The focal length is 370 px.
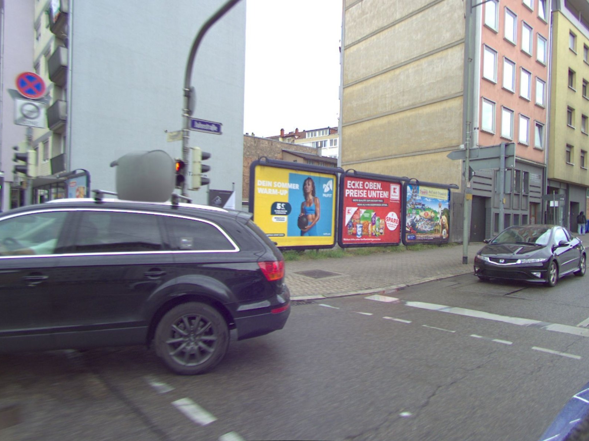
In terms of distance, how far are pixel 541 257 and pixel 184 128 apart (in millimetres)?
8734

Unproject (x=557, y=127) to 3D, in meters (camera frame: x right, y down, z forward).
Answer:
(18.42, -6.28, 25.68)

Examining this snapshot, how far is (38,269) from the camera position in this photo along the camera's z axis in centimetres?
334

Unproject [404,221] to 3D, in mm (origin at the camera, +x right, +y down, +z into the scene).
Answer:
(4867, 54, 16121)

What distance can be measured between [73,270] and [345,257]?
35.5 ft

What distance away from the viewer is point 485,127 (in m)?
20.0

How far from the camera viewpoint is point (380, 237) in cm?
1522

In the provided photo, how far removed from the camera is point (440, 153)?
68.6ft

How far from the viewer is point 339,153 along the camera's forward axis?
27.4 meters

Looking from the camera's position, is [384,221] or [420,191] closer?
[384,221]

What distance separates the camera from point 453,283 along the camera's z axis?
927 centimetres

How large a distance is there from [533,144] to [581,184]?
10.1m

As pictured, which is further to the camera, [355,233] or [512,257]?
[355,233]

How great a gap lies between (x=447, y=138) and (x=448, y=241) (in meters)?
6.67

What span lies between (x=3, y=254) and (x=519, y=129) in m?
26.1

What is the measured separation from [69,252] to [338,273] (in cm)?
743

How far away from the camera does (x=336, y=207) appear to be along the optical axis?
13.7 m

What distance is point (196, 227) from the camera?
398cm

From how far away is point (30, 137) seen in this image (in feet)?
86.0

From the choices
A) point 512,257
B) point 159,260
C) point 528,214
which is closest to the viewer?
point 159,260

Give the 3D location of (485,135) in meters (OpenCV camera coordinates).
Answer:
(10.53, -4.52, 20.19)

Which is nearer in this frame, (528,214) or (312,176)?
(312,176)

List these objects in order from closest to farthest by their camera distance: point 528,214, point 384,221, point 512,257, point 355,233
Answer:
point 512,257, point 355,233, point 384,221, point 528,214
